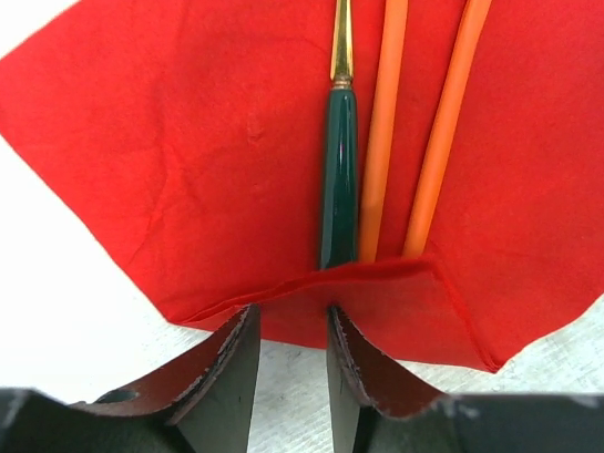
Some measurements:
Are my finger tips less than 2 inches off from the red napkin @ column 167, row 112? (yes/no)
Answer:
No
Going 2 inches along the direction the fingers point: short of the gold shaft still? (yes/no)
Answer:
Yes
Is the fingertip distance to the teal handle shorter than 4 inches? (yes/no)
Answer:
Yes
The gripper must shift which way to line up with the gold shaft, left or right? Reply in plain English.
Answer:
Right.
